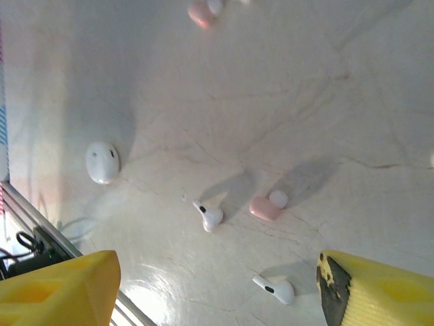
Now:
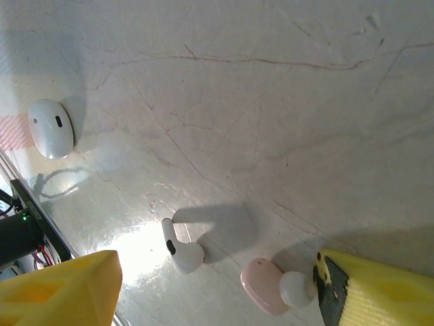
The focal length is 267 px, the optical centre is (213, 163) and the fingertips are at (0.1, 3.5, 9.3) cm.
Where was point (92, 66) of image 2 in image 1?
[143, 113]
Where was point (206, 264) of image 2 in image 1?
[224, 223]
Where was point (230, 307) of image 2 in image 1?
[242, 248]
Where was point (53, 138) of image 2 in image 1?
[108, 166]
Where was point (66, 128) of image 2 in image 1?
[116, 158]
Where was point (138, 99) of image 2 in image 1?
[177, 127]
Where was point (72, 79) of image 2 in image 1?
[124, 125]
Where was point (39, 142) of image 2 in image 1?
[95, 170]
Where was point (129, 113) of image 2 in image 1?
[170, 137]
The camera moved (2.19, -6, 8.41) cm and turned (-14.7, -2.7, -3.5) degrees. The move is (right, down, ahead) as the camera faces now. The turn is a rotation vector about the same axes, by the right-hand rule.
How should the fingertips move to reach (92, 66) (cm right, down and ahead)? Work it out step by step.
Same point in image 1: (143, 113)
Lens distortion: small
Without the rotation = (143, 113) rotated by (14.7, 2.7, 3.5) degrees = (156, 34)
Shift in x = 156 - 92 = 64 px
Pixels from centre = 156 - 213 = -57 px
Depth = (focal length × move right - pixels from centre × move ahead) / shift = (267 × 2.19 - (-57) × 8.41) / 64 = (584.73 - (-479.37)) / 64 = 1064.1 / 64 = 16.6 cm
Right of the camera = (x - centre x) × depth / focal length = (92 - 213) × 16.6 / 267 = -7.5 cm
Down from the camera = (y - centre y) × depth / focal length = (66 - 163) × 16.6 / 267 = -6.0 cm
Offset = (right, down, depth) - fingertips = (-7.5, -6.0, 16.6) - (0.1, 3.5, 9.3) = (-7.6, -9.5, 7.3) cm
If I closed now, would that point be between the fingertips? no
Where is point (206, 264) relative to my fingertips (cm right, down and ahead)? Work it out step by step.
Same point in image 1: (224, 223)
Lens distortion: small
Without the rotation = (224, 223) rotated by (14.7, 2.7, 3.5) degrees = (235, 155)
Shift in y = 155 - 264 = -109 px
Pixels from centre = 155 - 163 = -8 px
Depth = (focal length × move down - pixels from centre × move ahead) / shift = (267 × (-6) - (-8) × 8.41) / (-109) = (-1602 - (-67.28)) / (-109) = -1534.72 / (-109) = 14.1 cm
Right of the camera = (x - centre x) × depth / focal length = (206 - 213) × 14.1 / 267 = -0.4 cm
Down from the camera = (y - centre y) × depth / focal length = (264 - 163) × 14.1 / 267 = 5.3 cm
Offset = (right, down, depth) - fingertips = (-0.4, 5.3, 14.1) - (0.1, 3.5, 9.3) = (-0.5, 1.8, 4.8) cm
If I closed now, would that point be between the fingertips? no
